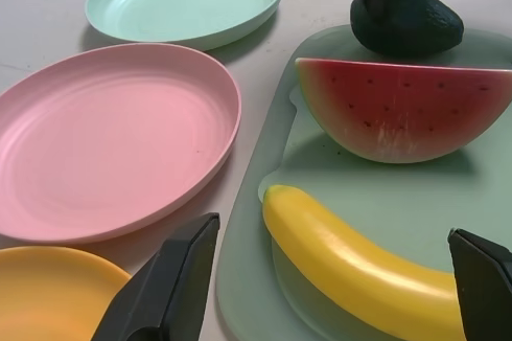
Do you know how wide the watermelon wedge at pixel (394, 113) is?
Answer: 6.0 centimetres
